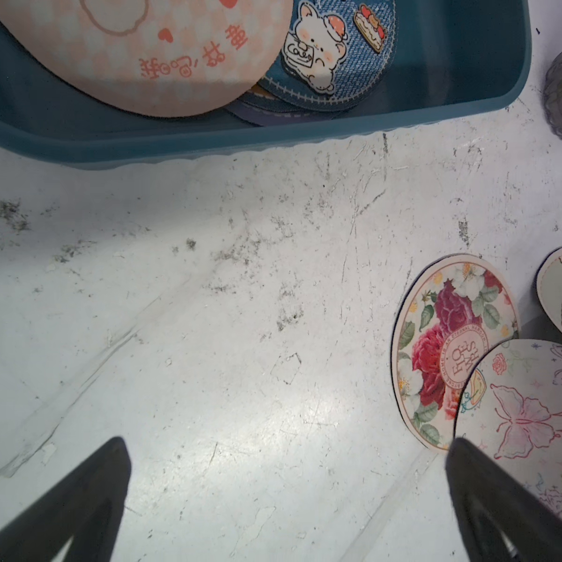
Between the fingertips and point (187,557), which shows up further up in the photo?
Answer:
The fingertips are further up in the photo.
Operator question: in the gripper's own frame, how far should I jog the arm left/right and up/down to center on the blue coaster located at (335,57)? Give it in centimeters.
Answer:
Move the gripper 3.0cm right and 11.9cm up.
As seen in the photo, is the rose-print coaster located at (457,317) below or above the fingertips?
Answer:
The rose-print coaster located at (457,317) appears above the fingertips in the photo.
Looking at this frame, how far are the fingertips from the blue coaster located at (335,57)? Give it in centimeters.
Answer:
I'd put it at 24.7cm.
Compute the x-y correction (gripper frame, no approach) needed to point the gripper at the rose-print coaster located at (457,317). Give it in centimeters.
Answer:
Shift 15.7cm right and 8.2cm down.
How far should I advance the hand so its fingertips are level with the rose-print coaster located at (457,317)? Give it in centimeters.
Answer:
19.3cm along the approach axis.
